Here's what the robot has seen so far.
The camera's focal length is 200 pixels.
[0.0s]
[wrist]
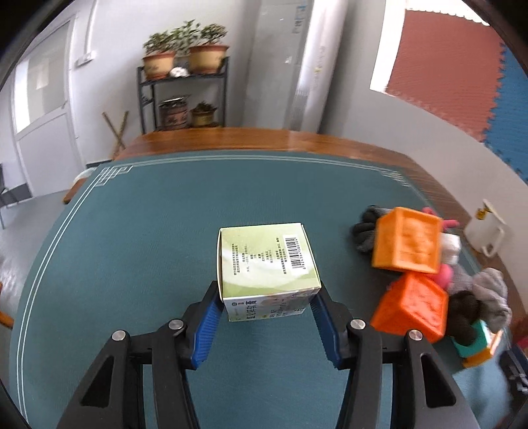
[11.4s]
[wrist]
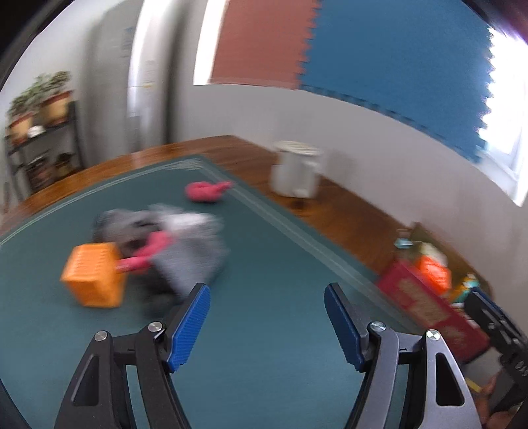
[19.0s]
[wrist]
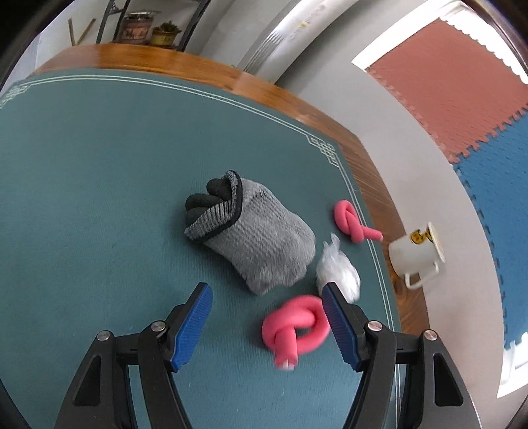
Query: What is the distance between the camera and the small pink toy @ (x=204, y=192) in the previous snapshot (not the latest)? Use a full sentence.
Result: Relative to the camera, the small pink toy @ (x=204, y=192) in the previous snapshot (not the latest) sits at a depth of 32.5 cm.
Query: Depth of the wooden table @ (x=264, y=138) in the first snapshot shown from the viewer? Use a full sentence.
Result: From where the picture was taken, the wooden table @ (x=264, y=138) in the first snapshot shown is about 46.8 cm away.
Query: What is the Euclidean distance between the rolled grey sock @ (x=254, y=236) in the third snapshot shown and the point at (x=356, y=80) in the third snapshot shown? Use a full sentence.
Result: The point at (x=356, y=80) in the third snapshot shown lies at a distance from the rolled grey sock @ (x=254, y=236) in the third snapshot shown of about 91.0 cm.
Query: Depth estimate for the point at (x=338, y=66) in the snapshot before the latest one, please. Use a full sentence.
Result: The distance from the camera to the point at (x=338, y=66) in the snapshot before the latest one is 38.6 cm.
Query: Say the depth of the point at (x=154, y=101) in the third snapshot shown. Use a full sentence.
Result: The z-distance from the camera to the point at (x=154, y=101) in the third snapshot shown is 17.8 cm.
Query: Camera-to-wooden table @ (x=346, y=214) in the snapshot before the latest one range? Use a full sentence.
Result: In camera coordinates, the wooden table @ (x=346, y=214) in the snapshot before the latest one has a depth of 40.0 cm.
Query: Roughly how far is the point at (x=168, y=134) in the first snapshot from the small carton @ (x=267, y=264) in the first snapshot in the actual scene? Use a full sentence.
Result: A string stretched from the point at (x=168, y=134) in the first snapshot to the small carton @ (x=267, y=264) in the first snapshot would measure 54.7 cm.
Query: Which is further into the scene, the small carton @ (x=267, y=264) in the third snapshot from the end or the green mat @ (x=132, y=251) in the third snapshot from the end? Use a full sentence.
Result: Between the small carton @ (x=267, y=264) in the third snapshot from the end and the green mat @ (x=132, y=251) in the third snapshot from the end, the object deeper in the scene is the green mat.
